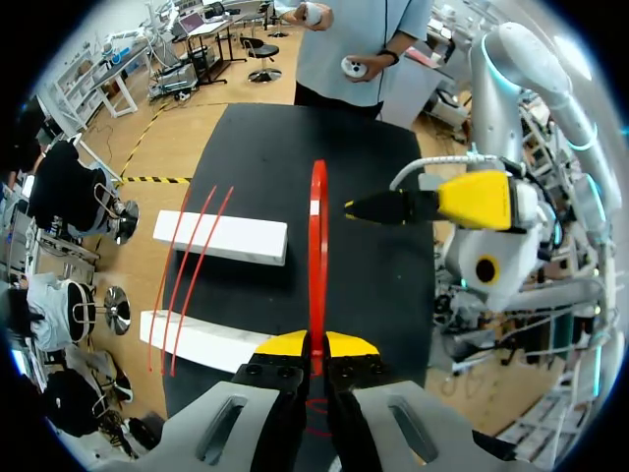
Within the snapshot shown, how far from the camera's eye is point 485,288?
147 millimetres

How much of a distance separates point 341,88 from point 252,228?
0.54 m

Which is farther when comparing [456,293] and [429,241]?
[456,293]

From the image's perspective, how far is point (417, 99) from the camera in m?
1.25

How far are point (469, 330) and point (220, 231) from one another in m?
1.39

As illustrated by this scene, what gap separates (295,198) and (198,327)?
0.37 m

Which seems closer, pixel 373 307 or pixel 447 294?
pixel 373 307

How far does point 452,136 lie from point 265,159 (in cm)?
241.0

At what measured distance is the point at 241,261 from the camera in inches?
17.58

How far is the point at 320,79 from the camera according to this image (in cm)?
51.4

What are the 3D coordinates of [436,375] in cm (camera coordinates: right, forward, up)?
(87.0, 112.9, -97.8)

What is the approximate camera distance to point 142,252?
112.1 centimetres

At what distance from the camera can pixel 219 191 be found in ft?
1.58

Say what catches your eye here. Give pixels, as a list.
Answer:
- red band (318,225)

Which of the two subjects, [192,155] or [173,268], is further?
[192,155]

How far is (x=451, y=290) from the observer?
41.43 inches

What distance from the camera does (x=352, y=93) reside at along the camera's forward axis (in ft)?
1.80

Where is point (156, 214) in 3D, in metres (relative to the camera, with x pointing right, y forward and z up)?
(-1.219, 1.206, 0.211)
